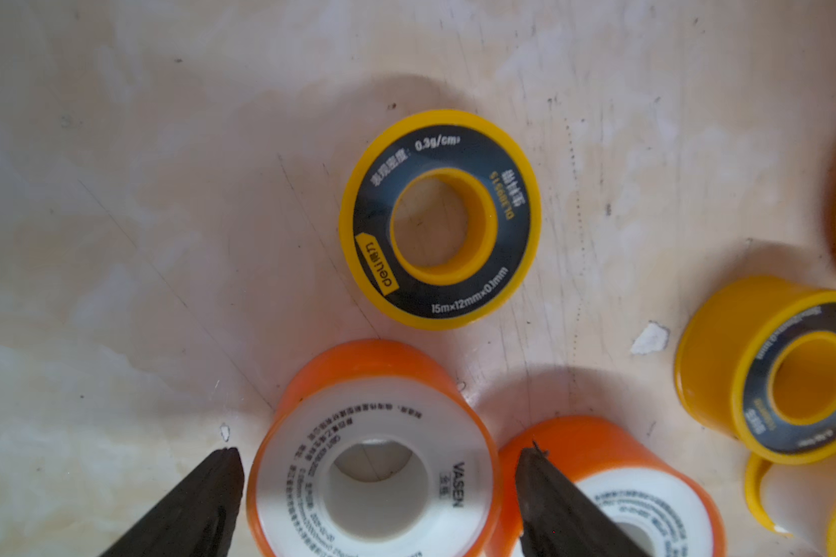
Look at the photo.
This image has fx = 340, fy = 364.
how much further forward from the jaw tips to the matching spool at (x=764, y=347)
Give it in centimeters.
~1.7 centimeters.
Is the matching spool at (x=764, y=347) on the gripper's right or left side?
Right.
